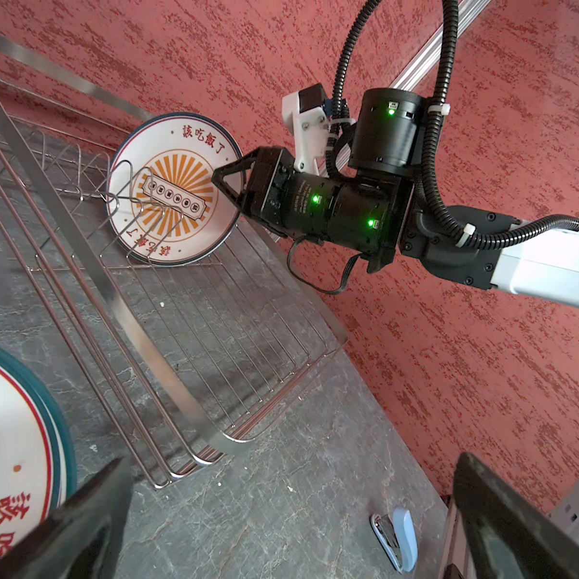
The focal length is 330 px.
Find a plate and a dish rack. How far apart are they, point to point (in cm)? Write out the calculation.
Plate: pixel (172, 218), depth ~ 39.8 cm
Dish rack: pixel (198, 344), depth ~ 39.7 cm
Difference in the image plane ~ 14.7 cm
Depth difference = 39.8 - 39.7 = 0.1 cm
Straight-line distance = sqrt(difference in the image plane**2 + depth difference**2) = sqrt(14.7**2 + 0.1**2) = 14.7 cm
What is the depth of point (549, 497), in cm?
59.6
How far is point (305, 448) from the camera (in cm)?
42.1
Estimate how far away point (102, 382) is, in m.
0.28
